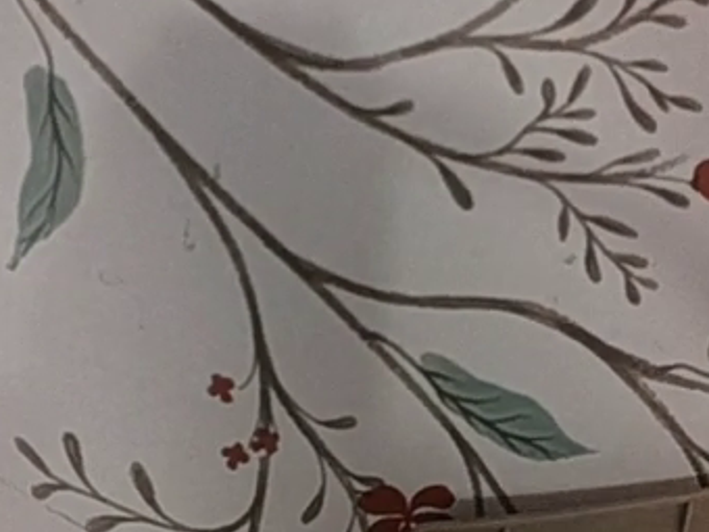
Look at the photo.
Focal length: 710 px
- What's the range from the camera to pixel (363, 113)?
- 3.4 inches
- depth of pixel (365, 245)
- 3.6 inches
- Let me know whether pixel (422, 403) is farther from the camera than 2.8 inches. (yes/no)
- Yes
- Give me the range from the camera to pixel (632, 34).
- 3.3 inches
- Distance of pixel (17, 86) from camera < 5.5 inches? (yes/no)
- Yes
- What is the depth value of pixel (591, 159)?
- 3.5 inches
